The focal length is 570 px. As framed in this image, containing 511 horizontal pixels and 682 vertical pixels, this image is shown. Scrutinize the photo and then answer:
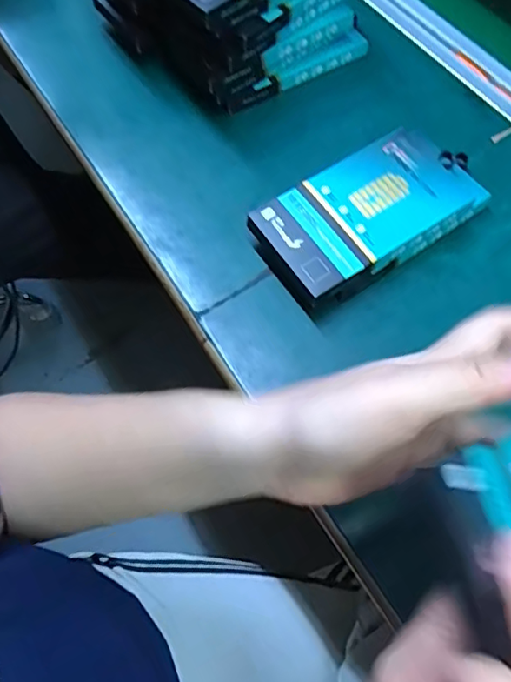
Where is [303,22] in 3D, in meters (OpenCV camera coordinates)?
(0.038, -0.248, 0.429)

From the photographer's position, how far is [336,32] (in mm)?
447

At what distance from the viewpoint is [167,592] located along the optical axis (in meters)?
0.487

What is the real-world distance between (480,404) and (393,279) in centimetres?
18.7

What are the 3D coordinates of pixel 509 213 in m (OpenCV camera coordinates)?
(0.183, -0.092, 0.400)

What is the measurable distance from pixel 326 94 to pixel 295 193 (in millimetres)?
129

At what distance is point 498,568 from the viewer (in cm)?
19.5

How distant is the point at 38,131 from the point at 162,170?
1.614ft

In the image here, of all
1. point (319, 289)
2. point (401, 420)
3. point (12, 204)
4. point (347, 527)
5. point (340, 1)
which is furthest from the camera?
point (12, 204)

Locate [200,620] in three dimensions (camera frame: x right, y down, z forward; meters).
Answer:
(-0.044, 0.224, 0.466)

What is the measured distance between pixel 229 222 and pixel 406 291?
0.444 ft

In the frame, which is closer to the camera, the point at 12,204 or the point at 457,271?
the point at 457,271

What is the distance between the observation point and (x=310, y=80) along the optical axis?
0.458m

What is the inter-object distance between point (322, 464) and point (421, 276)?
0.199 m

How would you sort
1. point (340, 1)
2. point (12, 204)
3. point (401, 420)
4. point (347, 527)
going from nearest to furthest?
point (401, 420), point (347, 527), point (340, 1), point (12, 204)

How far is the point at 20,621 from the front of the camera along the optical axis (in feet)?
0.754

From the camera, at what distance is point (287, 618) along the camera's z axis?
465 mm

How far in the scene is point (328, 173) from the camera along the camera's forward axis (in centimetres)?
38.7

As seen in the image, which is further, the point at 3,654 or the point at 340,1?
the point at 340,1

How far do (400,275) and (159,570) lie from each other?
331 mm

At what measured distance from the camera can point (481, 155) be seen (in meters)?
0.418

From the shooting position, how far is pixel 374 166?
1.271ft

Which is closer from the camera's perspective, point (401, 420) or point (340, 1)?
point (401, 420)
